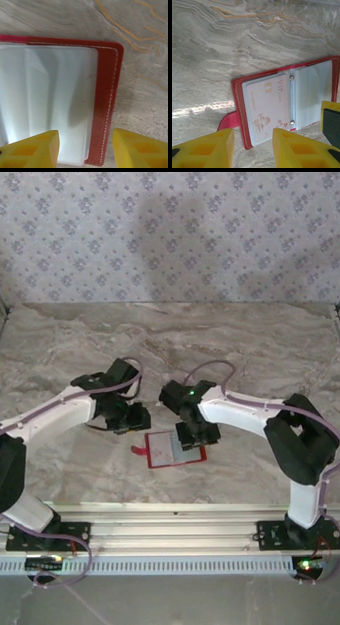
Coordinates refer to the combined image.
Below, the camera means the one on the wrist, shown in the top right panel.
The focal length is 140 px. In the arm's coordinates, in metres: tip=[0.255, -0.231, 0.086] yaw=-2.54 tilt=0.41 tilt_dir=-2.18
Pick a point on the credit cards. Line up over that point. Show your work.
Credit cards: pixel (267, 108)
Going straight down, the gripper lands at: (229, 96)
Offset right in the image ≈ 0.047 m
Offset up in the image ≈ -0.021 m
Image right, in the arm's axes = (cos(yaw), sin(yaw)) = (cos(-2.54), sin(-2.54)) = (-0.824, -0.566)
Image up, in the arm's axes = (-sin(yaw), cos(yaw)) = (0.566, -0.824)
Move = offset right · image right + offset up · image up = 0.047 · (-0.824, -0.566) + (-0.021) · (0.566, -0.824) = (-0.051, -0.009) m
Goal = tip + move = (0.255, -0.231) + (-0.051, -0.009) = (0.204, -0.240) m
Distance to move = √((-0.051)² + (-0.009)²) = 0.052 m
Already lined up (within 0.02 m)? 0.052 ≥ 0.02, so no
